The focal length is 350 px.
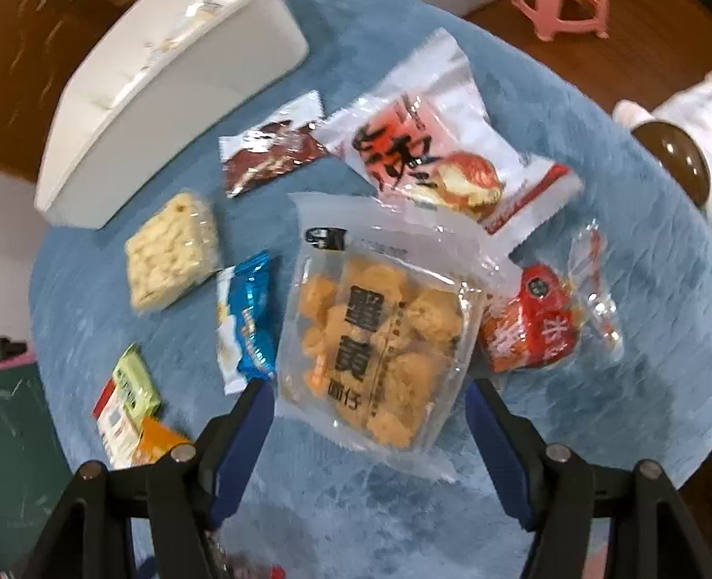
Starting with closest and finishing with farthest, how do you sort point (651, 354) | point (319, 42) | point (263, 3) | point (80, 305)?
point (651, 354), point (263, 3), point (319, 42), point (80, 305)

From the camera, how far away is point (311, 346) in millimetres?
148

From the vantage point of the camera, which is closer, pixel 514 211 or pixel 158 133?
pixel 514 211

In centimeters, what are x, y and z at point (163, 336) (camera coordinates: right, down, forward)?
(-15.5, 3.8, 24.6)

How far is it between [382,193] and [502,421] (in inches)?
4.17

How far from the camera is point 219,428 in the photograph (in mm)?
87

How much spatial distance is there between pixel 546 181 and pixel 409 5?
0.666ft

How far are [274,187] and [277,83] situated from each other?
3.85 inches

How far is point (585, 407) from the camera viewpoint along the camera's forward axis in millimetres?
139

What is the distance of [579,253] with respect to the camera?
0.14 m

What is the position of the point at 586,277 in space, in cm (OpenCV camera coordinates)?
(11.1, -0.6, 14.1)

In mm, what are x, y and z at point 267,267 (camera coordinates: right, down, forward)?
(-56, -13, 213)

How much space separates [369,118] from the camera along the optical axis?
0.16 metres

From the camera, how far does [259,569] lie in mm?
193

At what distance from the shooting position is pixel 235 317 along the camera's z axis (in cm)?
19.6

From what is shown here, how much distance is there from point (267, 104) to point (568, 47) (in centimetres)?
113.0

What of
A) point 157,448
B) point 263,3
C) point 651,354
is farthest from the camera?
point 157,448

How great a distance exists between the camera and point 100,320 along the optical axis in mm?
289

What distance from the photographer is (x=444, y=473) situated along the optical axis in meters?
0.16

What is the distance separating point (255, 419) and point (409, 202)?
0.10m

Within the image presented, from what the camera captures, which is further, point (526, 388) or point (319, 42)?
point (319, 42)

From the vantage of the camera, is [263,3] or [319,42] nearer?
[263,3]

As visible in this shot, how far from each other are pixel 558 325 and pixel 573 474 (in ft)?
0.26
